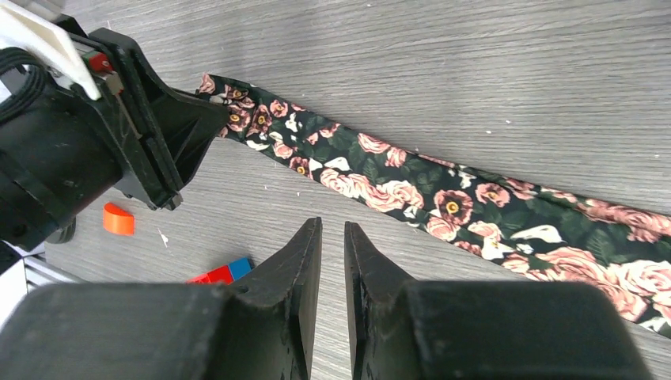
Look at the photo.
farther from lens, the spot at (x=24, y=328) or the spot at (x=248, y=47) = The spot at (x=248, y=47)
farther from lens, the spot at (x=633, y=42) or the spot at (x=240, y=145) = The spot at (x=240, y=145)
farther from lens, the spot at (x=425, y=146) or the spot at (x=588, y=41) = The spot at (x=425, y=146)
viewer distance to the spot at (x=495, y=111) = 20 cm
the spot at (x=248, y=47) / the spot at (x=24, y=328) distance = 29 cm
